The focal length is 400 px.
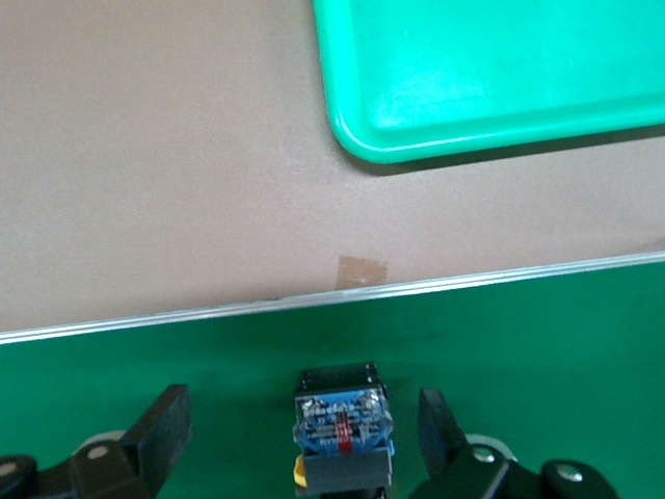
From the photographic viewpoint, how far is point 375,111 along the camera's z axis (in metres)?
0.24

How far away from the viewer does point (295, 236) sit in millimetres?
242

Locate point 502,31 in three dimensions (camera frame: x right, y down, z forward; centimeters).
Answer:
(9.7, -12.8, 23.2)

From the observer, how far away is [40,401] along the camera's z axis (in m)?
0.18

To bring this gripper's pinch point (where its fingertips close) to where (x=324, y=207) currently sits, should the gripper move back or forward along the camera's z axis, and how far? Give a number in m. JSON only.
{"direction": "forward", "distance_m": 0.076}

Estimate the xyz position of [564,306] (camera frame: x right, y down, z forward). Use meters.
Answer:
(0.097, 0.023, 0.170)

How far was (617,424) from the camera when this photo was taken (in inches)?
6.77

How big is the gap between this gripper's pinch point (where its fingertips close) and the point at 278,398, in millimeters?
18

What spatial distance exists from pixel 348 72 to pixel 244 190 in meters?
0.09

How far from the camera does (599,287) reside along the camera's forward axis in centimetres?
16.9

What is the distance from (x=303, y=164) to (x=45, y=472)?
0.18 meters

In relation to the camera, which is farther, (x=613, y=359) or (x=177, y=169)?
(x=177, y=169)

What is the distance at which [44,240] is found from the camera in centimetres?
24.7

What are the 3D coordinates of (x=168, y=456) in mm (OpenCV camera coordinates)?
(-54, 67, 130)

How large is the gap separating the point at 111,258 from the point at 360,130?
169 mm

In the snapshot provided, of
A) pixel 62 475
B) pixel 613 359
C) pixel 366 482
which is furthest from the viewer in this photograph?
pixel 613 359

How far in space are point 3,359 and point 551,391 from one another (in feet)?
0.79

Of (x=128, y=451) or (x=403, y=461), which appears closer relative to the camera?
(x=128, y=451)

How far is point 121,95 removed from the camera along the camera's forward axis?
24.0 cm

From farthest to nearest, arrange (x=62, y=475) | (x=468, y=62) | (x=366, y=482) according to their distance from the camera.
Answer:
(x=468, y=62) > (x=366, y=482) > (x=62, y=475)

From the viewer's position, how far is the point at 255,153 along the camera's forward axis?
24.0cm

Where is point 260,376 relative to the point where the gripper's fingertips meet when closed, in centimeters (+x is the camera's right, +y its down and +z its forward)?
(-2.2, -0.5, 1.1)

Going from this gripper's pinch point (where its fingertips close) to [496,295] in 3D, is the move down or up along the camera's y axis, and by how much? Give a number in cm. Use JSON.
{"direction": "up", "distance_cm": 4.1}

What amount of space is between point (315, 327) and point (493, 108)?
6.53 inches

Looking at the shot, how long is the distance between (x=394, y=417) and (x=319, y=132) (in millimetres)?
160

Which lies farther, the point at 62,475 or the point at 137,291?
the point at 137,291

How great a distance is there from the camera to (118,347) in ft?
0.57
